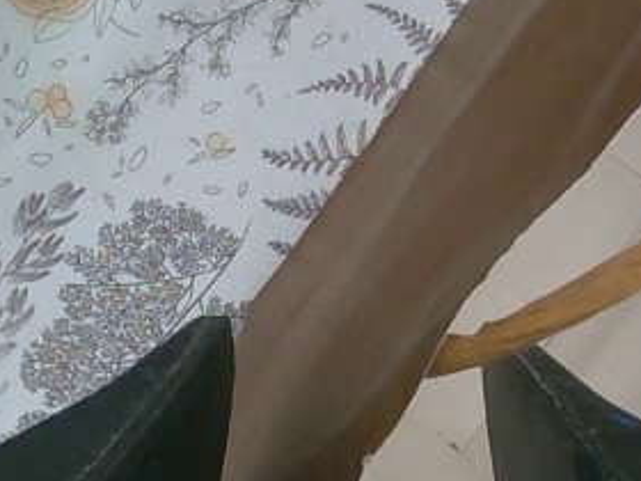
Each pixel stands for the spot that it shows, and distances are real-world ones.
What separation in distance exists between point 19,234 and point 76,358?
2.22 inches

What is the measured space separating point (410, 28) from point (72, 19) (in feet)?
0.44

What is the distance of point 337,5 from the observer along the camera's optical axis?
355 millimetres

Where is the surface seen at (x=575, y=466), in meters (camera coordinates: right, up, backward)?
(0.025, -0.022, -0.086)

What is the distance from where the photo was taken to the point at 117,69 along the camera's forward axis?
36.0 cm

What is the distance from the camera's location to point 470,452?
1.268 ft

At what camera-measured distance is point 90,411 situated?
104 mm

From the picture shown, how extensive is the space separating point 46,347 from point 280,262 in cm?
10.4

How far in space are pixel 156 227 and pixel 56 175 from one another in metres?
0.04

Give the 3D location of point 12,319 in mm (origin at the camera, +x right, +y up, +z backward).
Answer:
(-127, -33, -378)

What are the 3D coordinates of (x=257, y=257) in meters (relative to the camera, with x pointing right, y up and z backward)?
(-0.026, -0.007, -0.373)

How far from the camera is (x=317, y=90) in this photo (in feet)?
1.18

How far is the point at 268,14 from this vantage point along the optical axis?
1.167ft

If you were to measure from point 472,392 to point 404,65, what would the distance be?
14.1 cm

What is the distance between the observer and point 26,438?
9.5 centimetres

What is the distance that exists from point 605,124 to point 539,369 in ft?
0.11

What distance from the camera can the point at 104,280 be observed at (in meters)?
0.38

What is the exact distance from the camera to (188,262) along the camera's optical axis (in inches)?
14.70
